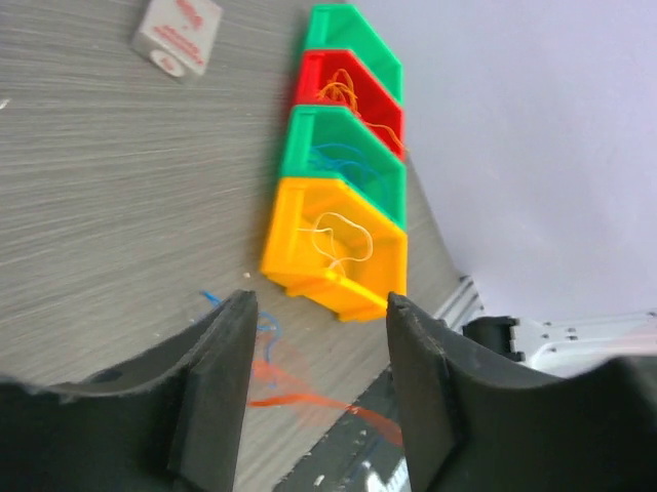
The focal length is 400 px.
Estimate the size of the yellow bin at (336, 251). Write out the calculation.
Physical size ≈ 13.5 cm
Opposite edges: (327, 306), (352, 191)
Apparent size = sqrt((352 - 327)^2 + (306 - 191)^2) = 118 px
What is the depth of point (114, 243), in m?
0.323
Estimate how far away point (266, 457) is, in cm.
37.1
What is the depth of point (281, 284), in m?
0.441
